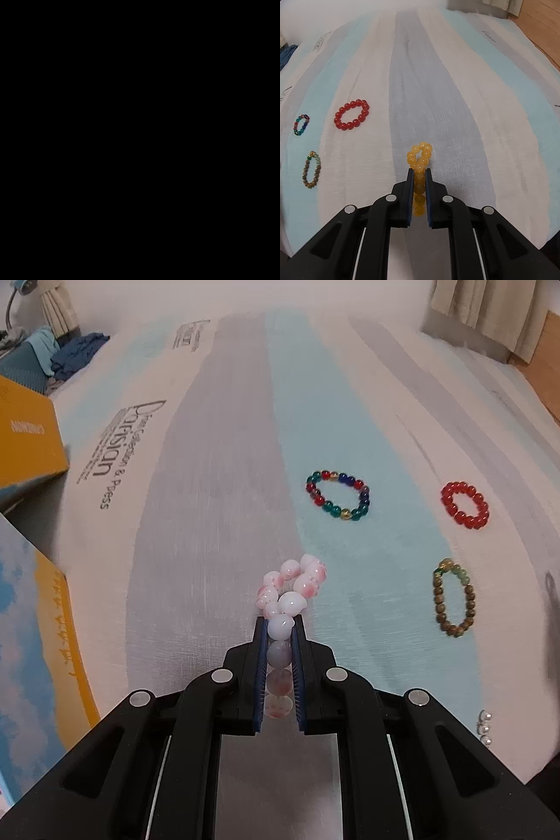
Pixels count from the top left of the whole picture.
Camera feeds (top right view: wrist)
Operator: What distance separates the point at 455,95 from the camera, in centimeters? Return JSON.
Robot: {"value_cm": 25.4}
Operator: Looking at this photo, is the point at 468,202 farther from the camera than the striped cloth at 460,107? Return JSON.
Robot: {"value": false}
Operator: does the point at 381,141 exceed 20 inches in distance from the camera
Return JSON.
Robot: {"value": false}
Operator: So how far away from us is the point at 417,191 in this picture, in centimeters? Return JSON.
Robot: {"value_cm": 11.0}
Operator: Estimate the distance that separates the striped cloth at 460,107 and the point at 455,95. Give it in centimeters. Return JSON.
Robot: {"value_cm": 3.2}
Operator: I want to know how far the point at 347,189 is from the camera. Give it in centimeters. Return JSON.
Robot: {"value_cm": 17.5}
